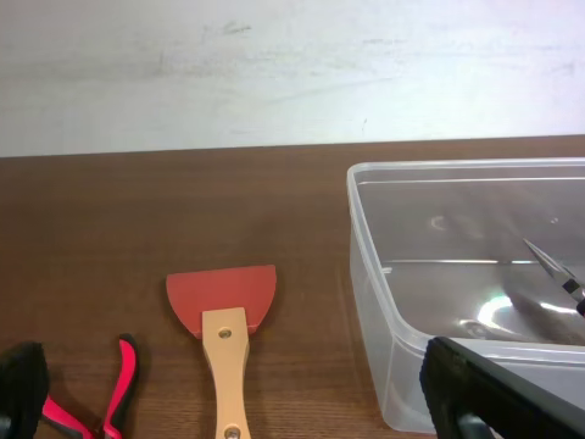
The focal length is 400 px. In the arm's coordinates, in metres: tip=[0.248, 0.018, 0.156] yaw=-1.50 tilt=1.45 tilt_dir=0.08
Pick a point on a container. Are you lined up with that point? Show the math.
Container: pixel (451, 281)
Going straight down, the gripper lands: below the picture
Gap right in the picture ≈ 0.178 m
Gap up in the picture ≈ 0.200 m
Picture right, in the arm's axes = (cos(yaw), sin(yaw)) = (cos(-1.50), sin(-1.50)) = (0.071, -0.997)
Picture up, in the arm's axes = (-sin(yaw), cos(yaw)) = (0.997, 0.071)
Move = gap right × picture right + gap up × picture up = 0.178 × (0.071, -0.997) + 0.200 × (0.997, 0.071) = (0.212, -0.163) m
Goal = tip + move = (0.248, 0.018) + (0.212, -0.163) = (0.460, -0.145) m
Distance to move = √(0.212² + (-0.163)²) = 0.267 m
Lined up (within 0.02 m)? 0.267 ≥ 0.02, so no
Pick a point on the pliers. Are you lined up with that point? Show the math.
Pliers: pixel (56, 415)
Going straight down, the gripper lands: below the picture
Gap right in the picture ≈ -0.126 m
Gap up in the picture ≈ 0.081 m
Picture right, in the arm's axes = (cos(yaw), sin(yaw)) = (cos(-1.50), sin(-1.50)) = (0.071, -0.997)
Picture up, in the arm's axes = (-sin(yaw), cos(yaw)) = (0.997, 0.071)
Move = gap right × picture right + gap up × picture up = -0.126 × (0.071, -0.997) + 0.081 × (0.997, 0.071) = (0.072, 0.131) m
Goal = tip + move = (0.248, 0.018) + (0.072, 0.131) = (0.320, 0.149) m
Distance to move = √(0.072² + 0.131²) = 0.149 m
Lined up (within 0.02 m)? 0.149 ≥ 0.02, so no
